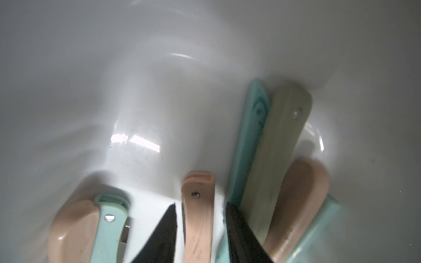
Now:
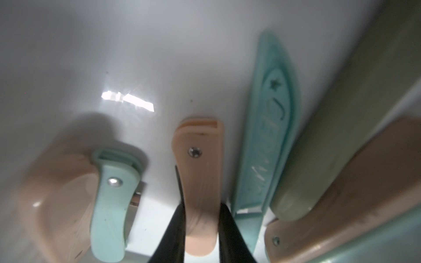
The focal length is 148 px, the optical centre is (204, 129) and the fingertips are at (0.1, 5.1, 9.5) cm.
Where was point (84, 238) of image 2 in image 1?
out of view
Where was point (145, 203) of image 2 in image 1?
[132, 235]
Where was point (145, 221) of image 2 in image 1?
[133, 252]
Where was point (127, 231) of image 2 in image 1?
[120, 261]
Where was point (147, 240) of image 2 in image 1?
out of view
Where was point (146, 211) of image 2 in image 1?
[134, 242]
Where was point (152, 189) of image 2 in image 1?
[138, 223]
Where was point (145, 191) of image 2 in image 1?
[132, 225]
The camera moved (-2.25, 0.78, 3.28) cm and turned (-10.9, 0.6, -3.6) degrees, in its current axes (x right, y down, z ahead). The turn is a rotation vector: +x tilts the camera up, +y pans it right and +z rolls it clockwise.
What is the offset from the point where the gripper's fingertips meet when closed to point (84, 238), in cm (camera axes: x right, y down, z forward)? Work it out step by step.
Match in image 1: out of view, so can't triangulate
Depth by eye ≈ 8.1 cm
Right of the camera ≈ -6.6 cm
Down from the camera ≈ 5.6 cm
From the fingertips = (right, down, depth) − fingertips = (-6.6, 5.6, 8.1) − (0.1, 5.1, 9.5) = (-6.7, 0.5, -1.4) cm
Would the fingertips close on that exact spot? no
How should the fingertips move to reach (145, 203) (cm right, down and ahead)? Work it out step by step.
Match in image 1: (132, 235)
Lens distortion: small
Corrected for the turn = (132, 235) rotated by (10.9, -0.6, 3.6) degrees = (133, 193)
Shift in x = 133 − 145 = -12 px
Pixels from centre = 133 − 204 = -71 px
Depth = (focal length × move right − pixels from centre × move ahead) / shift = (148 × (-2.25) − (-71) × 3.28) / (-12) = (-333 − (-232.88)) / (-12) = -100.12 / (-12) = 8.3 cm
Right of the camera ≈ -3.3 cm
Down from the camera ≈ 3.9 cm
From the fingertips = (right, down, depth) − fingertips = (-3.3, 3.9, 8.3) − (0.1, 5.1, 9.5) = (-3.4, -1.2, -1.2) cm
Would the fingertips close on that exact spot? maybe
